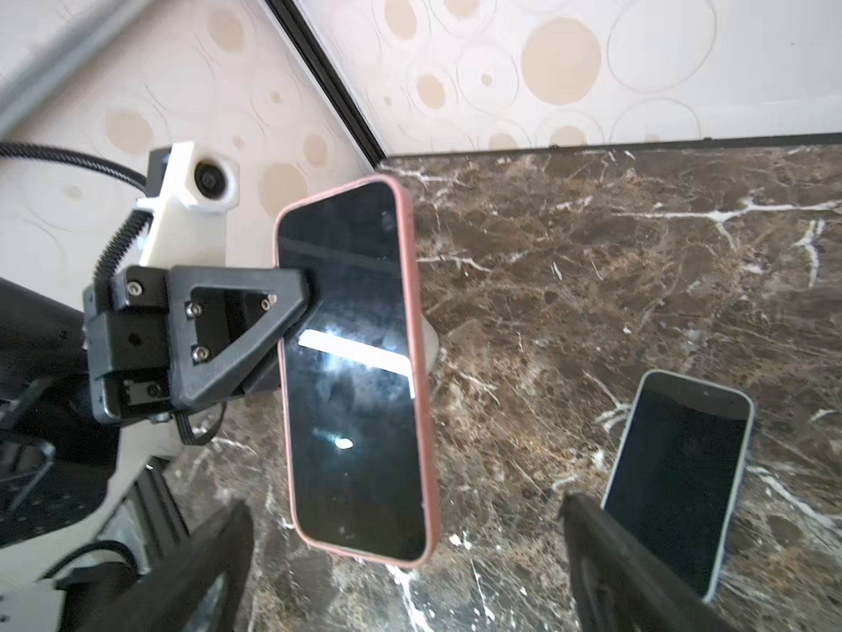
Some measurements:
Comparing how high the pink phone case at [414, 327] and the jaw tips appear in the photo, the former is higher.
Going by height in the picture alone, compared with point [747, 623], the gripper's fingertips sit higher.
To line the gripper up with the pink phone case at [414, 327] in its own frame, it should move 0.002 m to the right and 0.022 m up.
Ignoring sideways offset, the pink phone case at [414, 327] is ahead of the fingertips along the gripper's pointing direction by 0.059 m.
